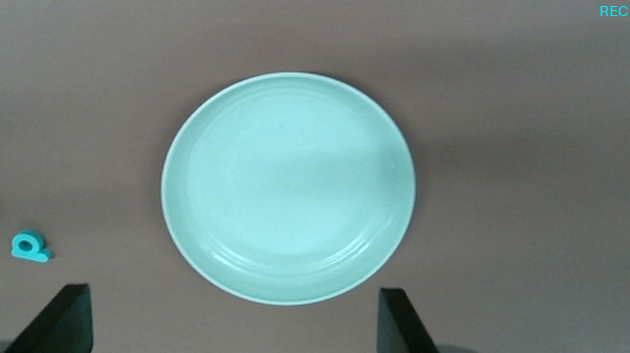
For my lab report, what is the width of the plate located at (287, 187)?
0.199 m.
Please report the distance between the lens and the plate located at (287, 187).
0.407 m.
